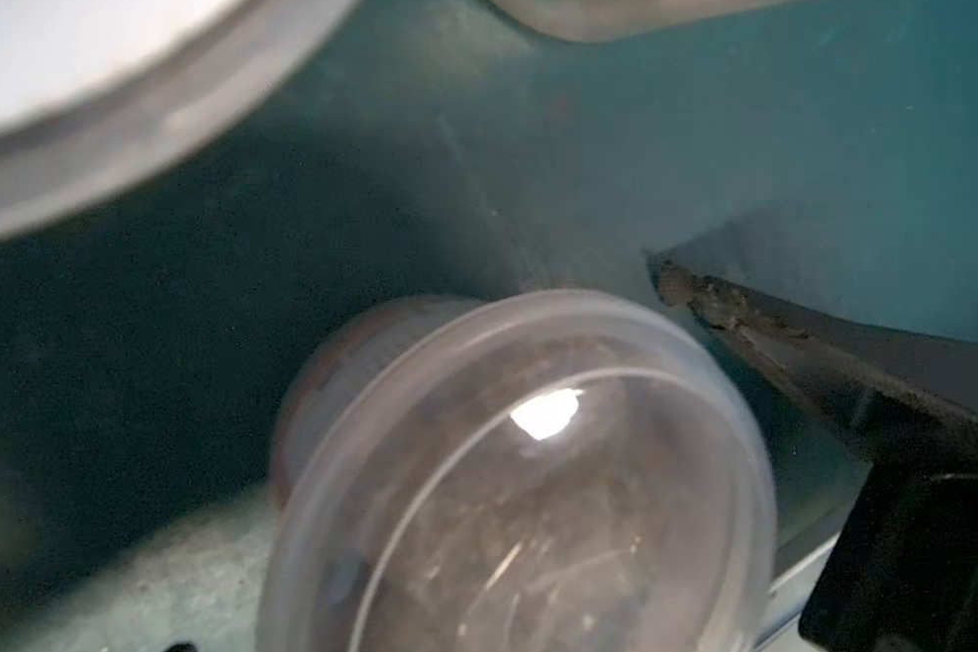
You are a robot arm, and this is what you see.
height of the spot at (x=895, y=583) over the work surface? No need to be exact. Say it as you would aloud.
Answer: Four centimetres.
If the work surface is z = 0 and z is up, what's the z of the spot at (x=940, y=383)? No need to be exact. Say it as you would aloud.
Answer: Five centimetres.
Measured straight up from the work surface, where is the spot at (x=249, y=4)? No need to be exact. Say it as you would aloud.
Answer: Eight centimetres.
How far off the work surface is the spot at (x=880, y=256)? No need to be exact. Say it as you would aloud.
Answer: Zero centimetres.
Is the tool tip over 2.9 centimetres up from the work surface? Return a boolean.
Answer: True.
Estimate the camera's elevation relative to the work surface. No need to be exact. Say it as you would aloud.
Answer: Thirteen centimetres.
